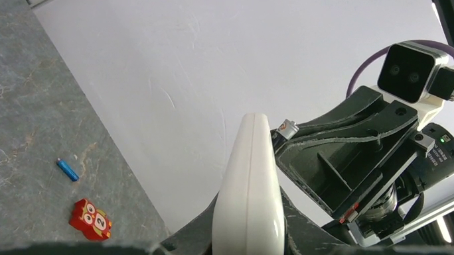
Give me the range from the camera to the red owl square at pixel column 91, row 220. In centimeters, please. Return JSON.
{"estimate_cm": 45.8}
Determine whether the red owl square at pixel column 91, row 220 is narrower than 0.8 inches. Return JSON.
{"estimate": false}
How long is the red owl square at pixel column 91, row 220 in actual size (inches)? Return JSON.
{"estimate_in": 2.9}
